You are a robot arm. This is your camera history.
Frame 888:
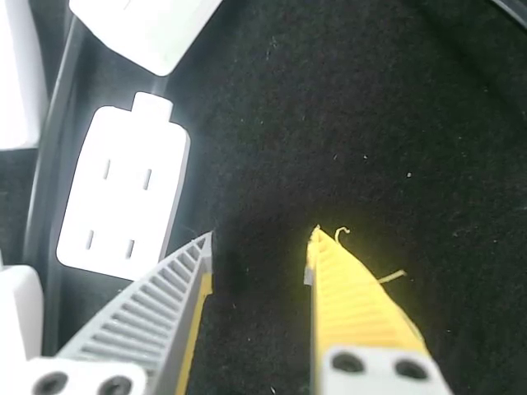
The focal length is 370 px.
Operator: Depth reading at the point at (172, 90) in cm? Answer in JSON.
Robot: {"estimate_cm": 12.9}
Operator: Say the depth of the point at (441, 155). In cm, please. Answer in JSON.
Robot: {"estimate_cm": 13.7}
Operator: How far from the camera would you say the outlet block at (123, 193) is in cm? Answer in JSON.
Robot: {"estimate_cm": 10.8}
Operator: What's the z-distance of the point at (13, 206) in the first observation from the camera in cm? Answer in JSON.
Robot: {"estimate_cm": 12.2}
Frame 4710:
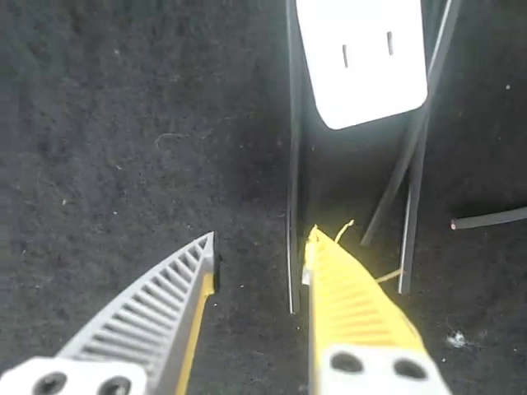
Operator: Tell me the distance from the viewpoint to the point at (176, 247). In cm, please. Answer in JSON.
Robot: {"estimate_cm": 14.8}
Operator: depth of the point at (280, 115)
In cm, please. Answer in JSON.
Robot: {"estimate_cm": 12.5}
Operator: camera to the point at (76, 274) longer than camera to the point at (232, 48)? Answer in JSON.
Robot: {"estimate": true}
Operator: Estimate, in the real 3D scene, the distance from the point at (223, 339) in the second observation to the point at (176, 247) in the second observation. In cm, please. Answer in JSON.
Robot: {"estimate_cm": 5.0}
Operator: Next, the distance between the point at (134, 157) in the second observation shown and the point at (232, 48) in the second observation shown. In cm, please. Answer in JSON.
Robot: {"estimate_cm": 5.1}
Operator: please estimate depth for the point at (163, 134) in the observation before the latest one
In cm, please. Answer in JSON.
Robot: {"estimate_cm": 10.9}
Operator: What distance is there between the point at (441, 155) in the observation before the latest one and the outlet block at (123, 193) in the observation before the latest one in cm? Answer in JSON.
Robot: {"estimate_cm": 11.1}
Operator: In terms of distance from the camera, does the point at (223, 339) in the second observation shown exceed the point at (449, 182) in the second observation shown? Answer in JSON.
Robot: {"estimate": true}
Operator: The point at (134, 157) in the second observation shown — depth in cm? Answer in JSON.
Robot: {"estimate_cm": 13.3}
